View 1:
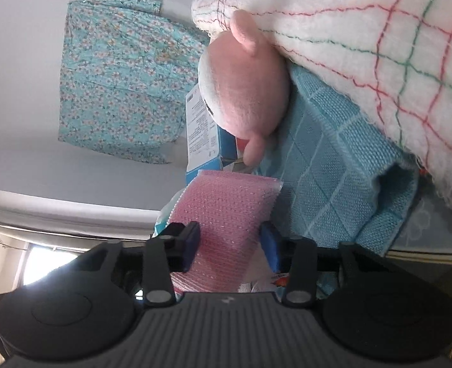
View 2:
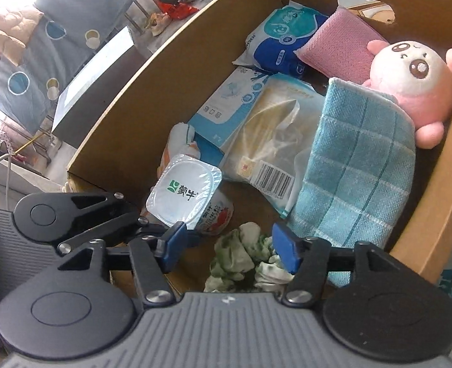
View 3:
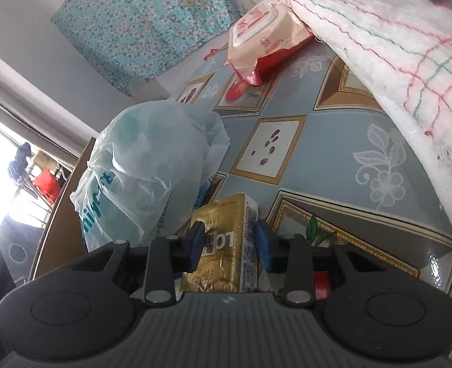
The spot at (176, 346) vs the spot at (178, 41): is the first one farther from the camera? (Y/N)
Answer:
N
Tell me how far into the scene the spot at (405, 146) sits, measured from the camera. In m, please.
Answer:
Its depth is about 0.11 metres.
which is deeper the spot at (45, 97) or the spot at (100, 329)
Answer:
The more distant is the spot at (45, 97).
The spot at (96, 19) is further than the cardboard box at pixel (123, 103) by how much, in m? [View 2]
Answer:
Roughly 1.26 metres farther from the camera.
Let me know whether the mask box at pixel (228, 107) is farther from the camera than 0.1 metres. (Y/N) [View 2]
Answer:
Y
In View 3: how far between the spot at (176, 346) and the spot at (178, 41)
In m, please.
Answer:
Approximately 1.90 metres.
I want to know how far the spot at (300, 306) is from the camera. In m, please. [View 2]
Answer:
0.05 metres, roughly.
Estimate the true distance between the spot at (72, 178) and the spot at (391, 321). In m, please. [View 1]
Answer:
Around 2.17 metres.
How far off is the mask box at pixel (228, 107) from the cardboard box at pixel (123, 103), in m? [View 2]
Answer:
It comes to 0.13 metres.
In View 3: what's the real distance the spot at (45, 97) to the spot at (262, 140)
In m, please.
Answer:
Approximately 1.88 metres.
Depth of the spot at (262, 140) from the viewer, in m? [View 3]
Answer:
0.21 metres, roughly.
